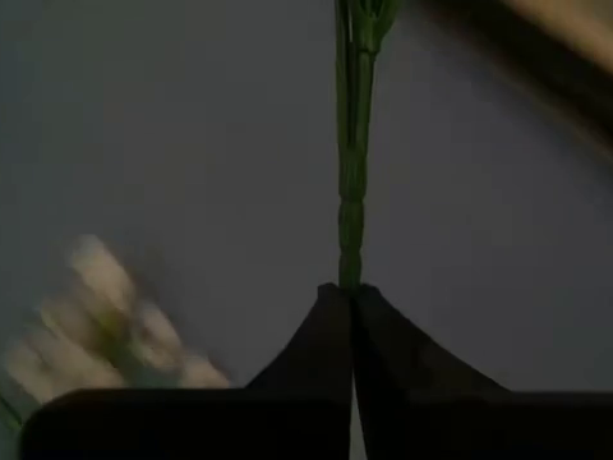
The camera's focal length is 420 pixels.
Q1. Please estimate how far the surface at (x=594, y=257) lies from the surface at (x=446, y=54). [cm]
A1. 12.1

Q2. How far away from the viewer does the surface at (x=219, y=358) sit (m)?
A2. 0.236

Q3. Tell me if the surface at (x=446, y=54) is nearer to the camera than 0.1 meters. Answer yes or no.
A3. no

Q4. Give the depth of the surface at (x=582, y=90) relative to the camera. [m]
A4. 0.186

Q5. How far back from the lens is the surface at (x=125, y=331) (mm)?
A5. 262

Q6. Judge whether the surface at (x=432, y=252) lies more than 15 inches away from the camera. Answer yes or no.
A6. no

